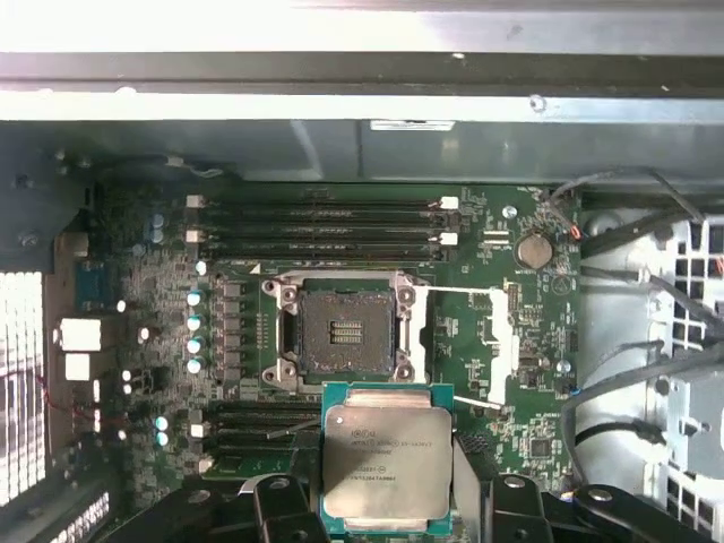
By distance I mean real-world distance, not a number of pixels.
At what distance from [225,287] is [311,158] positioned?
9.9 centimetres

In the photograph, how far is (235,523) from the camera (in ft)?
0.320

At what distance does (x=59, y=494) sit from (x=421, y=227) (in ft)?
0.835

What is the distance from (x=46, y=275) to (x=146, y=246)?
55mm

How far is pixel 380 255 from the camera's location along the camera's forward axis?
275 millimetres

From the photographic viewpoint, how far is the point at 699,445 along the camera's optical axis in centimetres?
19.6

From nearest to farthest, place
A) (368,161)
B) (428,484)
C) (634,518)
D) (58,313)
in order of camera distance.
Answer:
(634,518) → (428,484) → (368,161) → (58,313)

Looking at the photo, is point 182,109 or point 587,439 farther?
point 587,439

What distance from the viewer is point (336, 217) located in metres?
0.275

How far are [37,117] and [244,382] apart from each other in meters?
0.192

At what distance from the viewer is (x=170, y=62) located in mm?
124

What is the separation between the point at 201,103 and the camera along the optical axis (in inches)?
4.93

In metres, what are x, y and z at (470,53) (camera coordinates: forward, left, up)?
(0.123, -0.030, 0.062)

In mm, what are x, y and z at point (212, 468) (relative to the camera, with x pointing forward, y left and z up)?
(267, 90, -115)

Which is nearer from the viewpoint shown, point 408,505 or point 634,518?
point 634,518

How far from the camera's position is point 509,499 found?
0.327 feet

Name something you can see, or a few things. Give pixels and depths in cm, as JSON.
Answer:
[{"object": "cpu", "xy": [387, 462], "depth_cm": 14.6}]

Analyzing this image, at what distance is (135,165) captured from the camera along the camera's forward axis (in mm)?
236
